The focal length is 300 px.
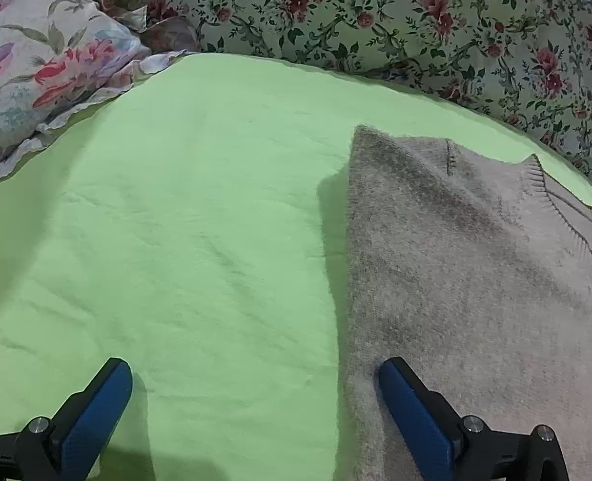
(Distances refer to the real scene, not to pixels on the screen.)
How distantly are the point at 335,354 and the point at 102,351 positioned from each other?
0.101 meters

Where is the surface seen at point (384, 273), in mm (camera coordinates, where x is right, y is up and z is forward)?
(39, -14, 128)

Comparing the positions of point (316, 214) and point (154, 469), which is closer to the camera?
point (154, 469)

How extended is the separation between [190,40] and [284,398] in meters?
0.360

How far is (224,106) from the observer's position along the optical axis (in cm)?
21.6

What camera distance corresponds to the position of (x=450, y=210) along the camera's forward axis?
0.144 meters

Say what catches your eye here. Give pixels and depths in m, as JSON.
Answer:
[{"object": "beige knit sweater", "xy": [480, 288], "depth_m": 0.128}, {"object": "lime-green sheet", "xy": [187, 239], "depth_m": 0.145}]

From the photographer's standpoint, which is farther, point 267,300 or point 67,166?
point 67,166

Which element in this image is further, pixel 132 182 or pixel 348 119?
pixel 348 119

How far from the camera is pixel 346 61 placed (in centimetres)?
28.4

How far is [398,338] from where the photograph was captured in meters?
0.116

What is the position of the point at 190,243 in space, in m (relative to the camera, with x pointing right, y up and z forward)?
(-0.052, -0.001, 0.143)

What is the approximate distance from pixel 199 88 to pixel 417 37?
0.735ft

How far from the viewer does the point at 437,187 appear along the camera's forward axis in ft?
0.470

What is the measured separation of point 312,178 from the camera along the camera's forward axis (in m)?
0.179

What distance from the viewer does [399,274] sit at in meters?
0.127

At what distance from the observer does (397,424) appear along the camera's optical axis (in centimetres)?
8.8

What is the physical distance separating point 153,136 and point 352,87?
7.27 inches
